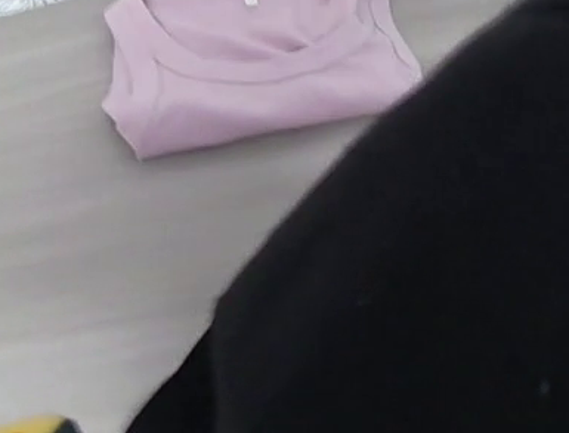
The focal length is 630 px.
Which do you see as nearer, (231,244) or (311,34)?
(231,244)

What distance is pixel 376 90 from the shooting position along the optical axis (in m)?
0.525

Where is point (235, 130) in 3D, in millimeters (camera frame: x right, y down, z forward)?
(-39, -69, 501)

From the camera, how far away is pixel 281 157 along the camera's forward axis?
1.670ft

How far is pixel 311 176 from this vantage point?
502mm

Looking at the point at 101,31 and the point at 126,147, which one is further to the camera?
the point at 101,31

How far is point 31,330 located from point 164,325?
4.02 inches

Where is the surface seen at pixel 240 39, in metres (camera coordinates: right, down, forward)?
(-0.038, -0.153, 0.524)

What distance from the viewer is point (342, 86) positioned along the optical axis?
1.699 ft

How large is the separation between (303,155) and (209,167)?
0.078m

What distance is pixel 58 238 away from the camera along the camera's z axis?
0.464 metres

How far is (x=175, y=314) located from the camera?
44.3cm

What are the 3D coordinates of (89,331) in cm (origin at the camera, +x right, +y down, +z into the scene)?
(-14.2, 8.6, 43.2)

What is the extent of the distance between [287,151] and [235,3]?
14.8 centimetres

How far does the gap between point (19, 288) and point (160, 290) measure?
11.2 cm

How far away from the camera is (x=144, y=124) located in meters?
0.495

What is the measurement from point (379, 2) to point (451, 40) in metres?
0.084

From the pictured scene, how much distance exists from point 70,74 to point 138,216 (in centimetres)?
16.5

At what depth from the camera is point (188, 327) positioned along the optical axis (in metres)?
0.439

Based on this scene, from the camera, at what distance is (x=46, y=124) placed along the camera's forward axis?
0.511m
